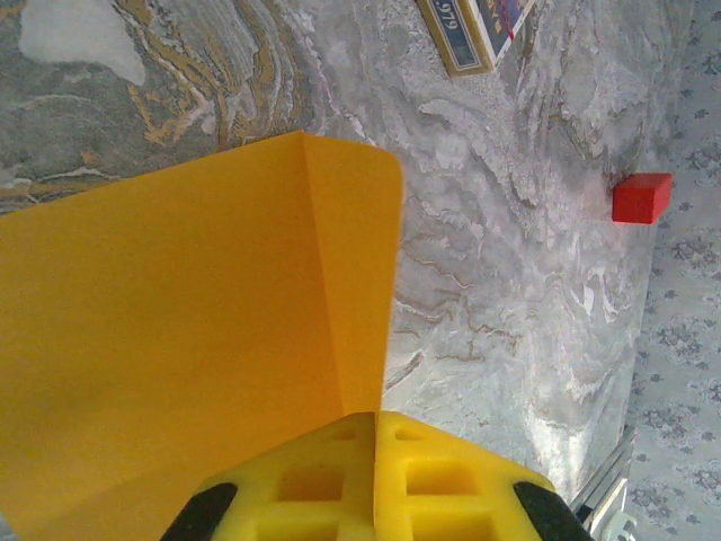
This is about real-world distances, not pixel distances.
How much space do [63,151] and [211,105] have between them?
0.112 feet

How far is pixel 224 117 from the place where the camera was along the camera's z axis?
0.359 ft

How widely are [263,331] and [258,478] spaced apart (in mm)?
60

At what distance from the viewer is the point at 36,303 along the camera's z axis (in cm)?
8.5

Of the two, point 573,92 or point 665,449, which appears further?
point 665,449

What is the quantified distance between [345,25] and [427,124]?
0.050 m

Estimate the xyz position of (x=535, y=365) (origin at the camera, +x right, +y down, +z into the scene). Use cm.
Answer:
(11.2, 6.2, 29.0)

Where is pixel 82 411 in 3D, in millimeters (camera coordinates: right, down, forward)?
(-61, 30, 94)

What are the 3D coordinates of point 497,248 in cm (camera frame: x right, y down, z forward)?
(6.7, -1.2, 22.6)

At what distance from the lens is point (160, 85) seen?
9.7cm

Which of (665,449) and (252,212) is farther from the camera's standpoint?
(665,449)

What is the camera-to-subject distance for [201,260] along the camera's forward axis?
10.7cm

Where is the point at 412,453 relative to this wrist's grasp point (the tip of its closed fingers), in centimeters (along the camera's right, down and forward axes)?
(0.6, -0.5, -2.2)

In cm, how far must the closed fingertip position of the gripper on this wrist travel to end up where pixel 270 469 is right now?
3.0

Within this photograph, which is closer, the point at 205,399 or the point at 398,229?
the point at 205,399

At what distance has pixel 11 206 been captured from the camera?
82 mm

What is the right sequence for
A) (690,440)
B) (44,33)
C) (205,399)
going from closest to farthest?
(44,33)
(205,399)
(690,440)

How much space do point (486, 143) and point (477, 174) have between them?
0.050 ft

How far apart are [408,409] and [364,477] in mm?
129

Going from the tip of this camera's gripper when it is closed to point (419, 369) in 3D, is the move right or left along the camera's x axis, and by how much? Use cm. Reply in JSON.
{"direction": "right", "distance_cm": 2.2}

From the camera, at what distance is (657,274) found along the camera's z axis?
58.8cm

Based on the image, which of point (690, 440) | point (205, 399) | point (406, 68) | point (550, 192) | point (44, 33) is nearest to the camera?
point (44, 33)

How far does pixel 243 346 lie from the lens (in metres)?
0.119

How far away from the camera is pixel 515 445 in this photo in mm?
286

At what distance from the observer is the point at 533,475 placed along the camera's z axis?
65 millimetres

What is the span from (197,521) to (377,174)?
11.8 cm

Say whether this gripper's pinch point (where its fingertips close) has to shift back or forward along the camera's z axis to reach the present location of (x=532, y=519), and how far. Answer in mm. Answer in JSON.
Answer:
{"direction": "back", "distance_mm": 38}
